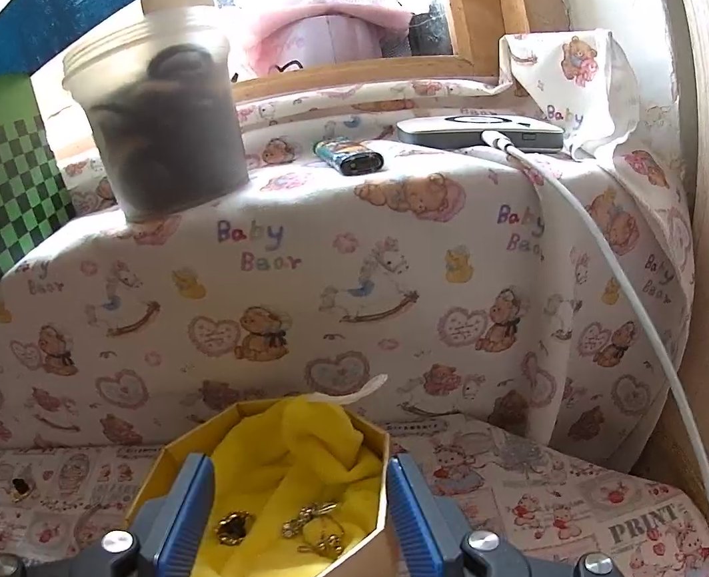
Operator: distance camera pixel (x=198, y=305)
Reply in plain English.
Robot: About 194mm.
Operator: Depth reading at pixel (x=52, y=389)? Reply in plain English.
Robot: Estimated at 208mm.
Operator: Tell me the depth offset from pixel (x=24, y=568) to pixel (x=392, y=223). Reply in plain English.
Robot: Roughly 133mm farther from the camera.
